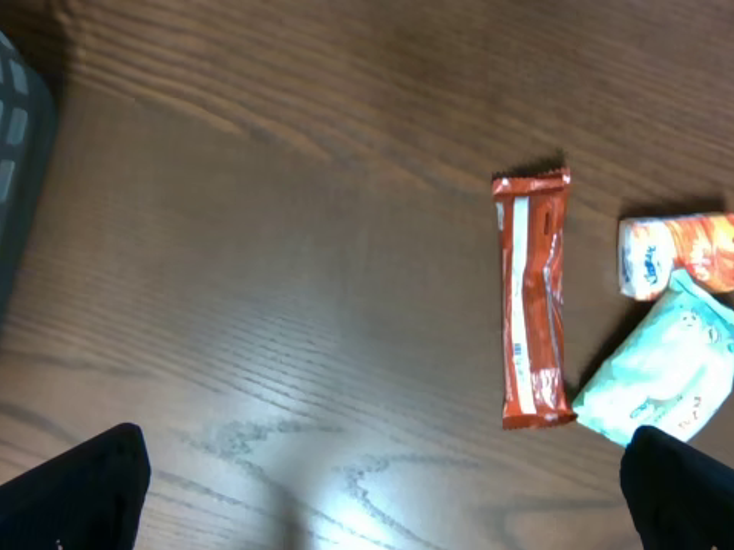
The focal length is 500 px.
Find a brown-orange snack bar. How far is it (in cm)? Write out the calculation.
Pixel: (530, 198)
Opposite edges: (530, 179), (535, 427)
Size in the image = sqrt((535 - 530)^2 + (427 - 179)^2) = 248 px
True size: about 17.8 cm
Distance = focal length * true size / size in the image = 500 * 17.8 / 248 = 35.9 cm
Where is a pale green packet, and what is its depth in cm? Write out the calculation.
Pixel: (661, 383)
Opposite edges: (624, 444), (729, 308)
Size in the image = sqrt((729 - 624)^2 + (444 - 308)^2) = 172 px
True size: about 11.5 cm
Distance = focal length * true size / size in the image = 500 * 11.5 / 172 = 33.4 cm
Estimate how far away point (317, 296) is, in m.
0.356
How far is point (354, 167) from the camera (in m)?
0.349
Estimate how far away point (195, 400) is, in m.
0.360
